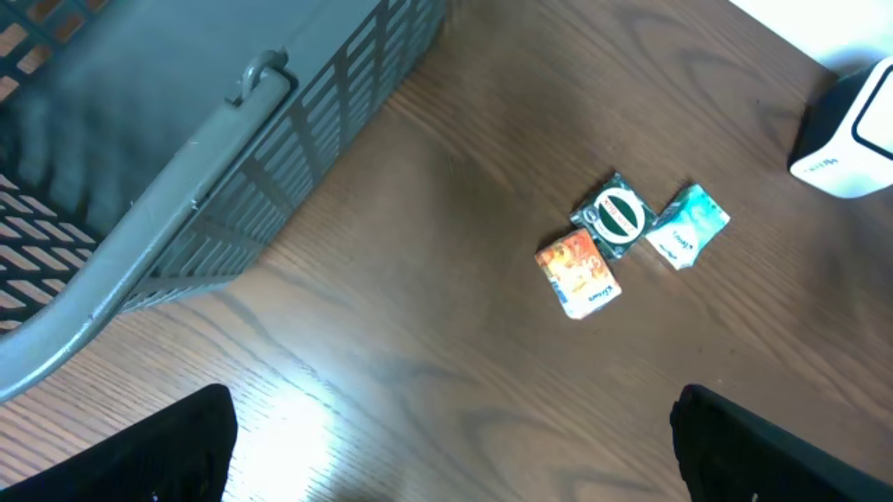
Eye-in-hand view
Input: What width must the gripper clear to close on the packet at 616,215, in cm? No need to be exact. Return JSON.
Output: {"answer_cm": 6}
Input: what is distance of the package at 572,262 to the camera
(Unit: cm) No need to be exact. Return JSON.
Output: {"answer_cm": 43}
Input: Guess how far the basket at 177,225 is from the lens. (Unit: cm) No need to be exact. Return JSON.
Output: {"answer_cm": 17}
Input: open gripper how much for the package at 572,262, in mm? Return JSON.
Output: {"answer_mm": 54}
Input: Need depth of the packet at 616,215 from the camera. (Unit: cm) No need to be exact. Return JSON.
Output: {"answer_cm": 45}
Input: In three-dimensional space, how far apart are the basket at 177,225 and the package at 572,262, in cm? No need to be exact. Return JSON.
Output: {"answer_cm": 34}
